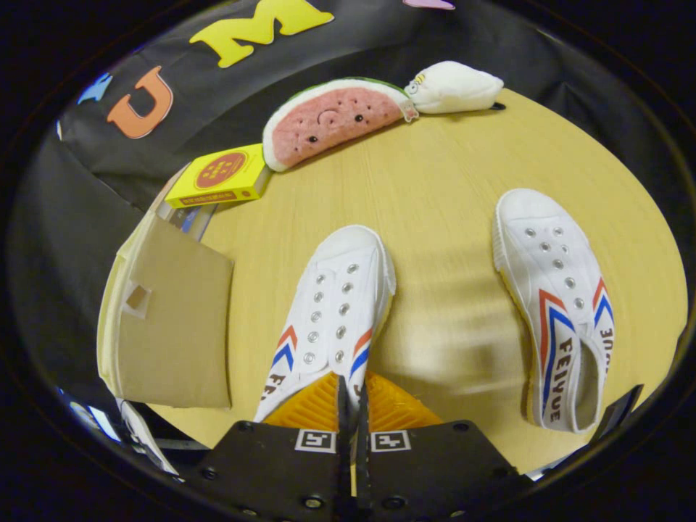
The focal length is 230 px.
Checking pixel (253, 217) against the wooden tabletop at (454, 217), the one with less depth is the wooden tabletop at (454, 217).
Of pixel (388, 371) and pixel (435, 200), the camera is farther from pixel (435, 200).
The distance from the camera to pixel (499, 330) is 15.6 cm.
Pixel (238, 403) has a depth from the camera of 22.4 cm.
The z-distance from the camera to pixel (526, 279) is 13.8 cm.
